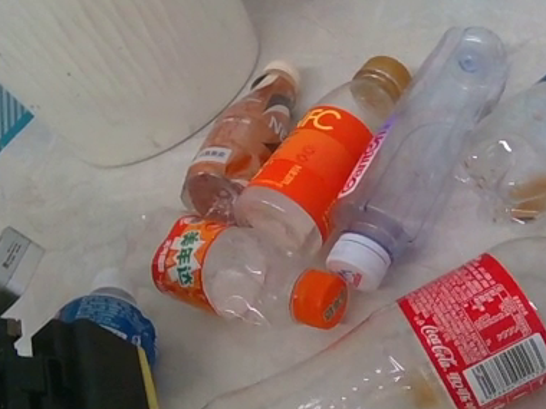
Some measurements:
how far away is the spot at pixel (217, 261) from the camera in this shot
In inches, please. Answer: Approx. 12.4 inches
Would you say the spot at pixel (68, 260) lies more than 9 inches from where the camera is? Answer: Yes
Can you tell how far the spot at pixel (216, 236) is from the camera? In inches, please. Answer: Approx. 12.8 inches
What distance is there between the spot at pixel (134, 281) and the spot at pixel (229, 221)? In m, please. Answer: Approx. 0.101 metres
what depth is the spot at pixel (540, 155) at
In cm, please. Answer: Approx. 27.8 centimetres
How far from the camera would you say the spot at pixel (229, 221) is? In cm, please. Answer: Approx. 37.1 centimetres
